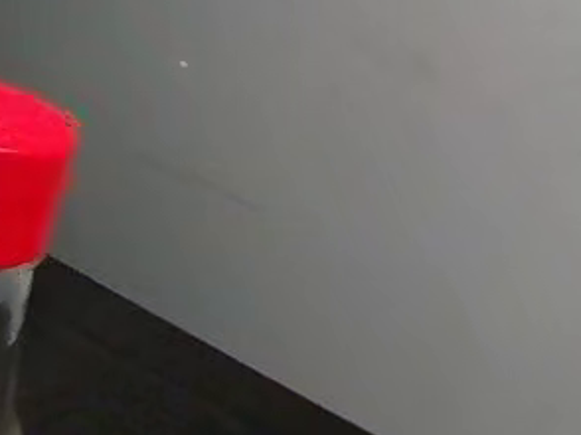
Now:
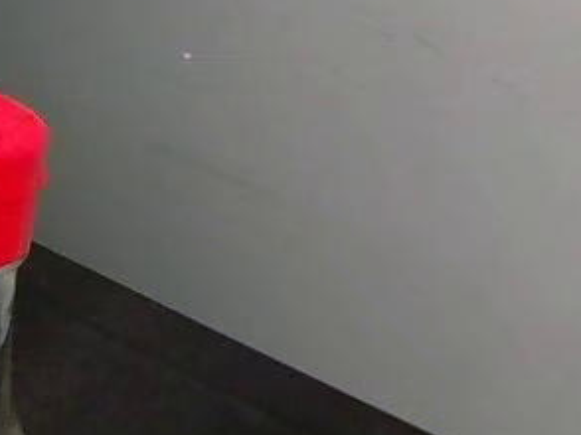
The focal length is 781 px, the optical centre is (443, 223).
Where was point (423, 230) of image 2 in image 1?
[409, 252]
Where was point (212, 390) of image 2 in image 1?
[196, 399]
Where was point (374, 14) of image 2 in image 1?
[374, 36]
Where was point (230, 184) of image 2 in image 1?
[218, 195]
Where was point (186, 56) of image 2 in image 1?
[184, 65]
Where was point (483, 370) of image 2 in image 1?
[460, 395]
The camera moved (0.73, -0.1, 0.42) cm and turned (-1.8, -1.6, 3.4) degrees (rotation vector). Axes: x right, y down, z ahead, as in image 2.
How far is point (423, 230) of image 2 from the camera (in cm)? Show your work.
Same point in image 1: (409, 252)
Lens distortion: small
With the camera's turn undone = (409, 252) rotated by (1.8, 1.6, -3.4) degrees = (432, 229)
Shift in x = 432 − 423 = 9 px, too small to triangulate
Estimated depth ≈ 67.4 cm
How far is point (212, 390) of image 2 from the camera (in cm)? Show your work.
Same point in image 1: (196, 399)
Lens distortion: small
With the camera's turn undone = (196, 399) rotated by (1.8, 1.6, -3.4) degrees = (231, 386)
Shift in x = 231 − 212 = 19 px
Pixels from centre = 231 − 443 = -212 px
Depth = (focal length × move right − pixels from centre × move ahead) ÷ shift = (781 × 0.73 − (-212) × 0.42) ÷ 19 = (570.13 − (-89.04)) ÷ 19 = 659.17 ÷ 19 = 34.7 cm
